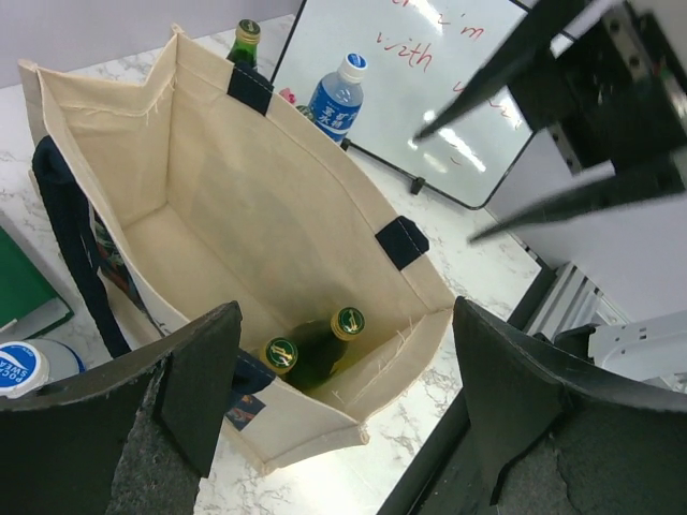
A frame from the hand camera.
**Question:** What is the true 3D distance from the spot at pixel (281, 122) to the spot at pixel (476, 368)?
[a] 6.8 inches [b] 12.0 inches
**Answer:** [b]

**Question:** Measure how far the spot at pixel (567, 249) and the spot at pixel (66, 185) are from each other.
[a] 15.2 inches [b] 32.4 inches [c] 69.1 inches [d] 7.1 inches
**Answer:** [b]

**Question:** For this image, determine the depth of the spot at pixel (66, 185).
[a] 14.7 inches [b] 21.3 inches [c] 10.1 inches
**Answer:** [c]

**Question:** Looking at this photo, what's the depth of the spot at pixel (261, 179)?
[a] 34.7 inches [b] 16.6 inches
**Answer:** [b]

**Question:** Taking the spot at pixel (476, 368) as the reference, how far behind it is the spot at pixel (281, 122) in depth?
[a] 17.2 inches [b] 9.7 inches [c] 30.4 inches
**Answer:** [b]

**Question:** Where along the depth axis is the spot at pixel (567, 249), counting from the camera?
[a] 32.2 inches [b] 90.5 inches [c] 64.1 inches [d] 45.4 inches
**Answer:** [a]

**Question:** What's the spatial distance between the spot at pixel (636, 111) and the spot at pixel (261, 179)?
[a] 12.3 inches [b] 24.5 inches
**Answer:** [a]

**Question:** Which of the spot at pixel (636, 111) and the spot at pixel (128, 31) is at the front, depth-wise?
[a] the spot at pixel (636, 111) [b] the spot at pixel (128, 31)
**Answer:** [a]

